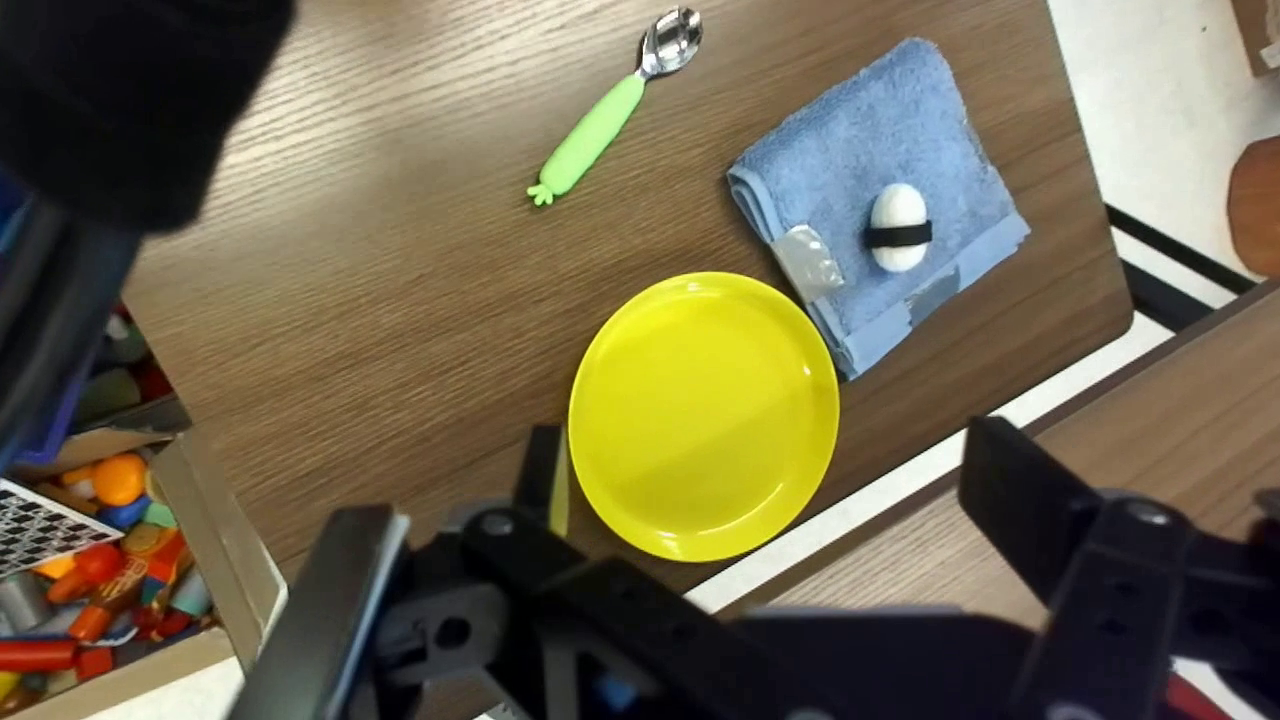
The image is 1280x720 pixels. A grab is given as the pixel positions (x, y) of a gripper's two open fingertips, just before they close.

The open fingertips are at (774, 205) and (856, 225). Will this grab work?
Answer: No

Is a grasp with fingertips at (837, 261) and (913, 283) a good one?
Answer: No

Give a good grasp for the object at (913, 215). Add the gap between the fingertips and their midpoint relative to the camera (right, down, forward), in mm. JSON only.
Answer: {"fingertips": [[834, 217], [936, 243]], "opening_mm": 78, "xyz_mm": [158, -84, 471]}

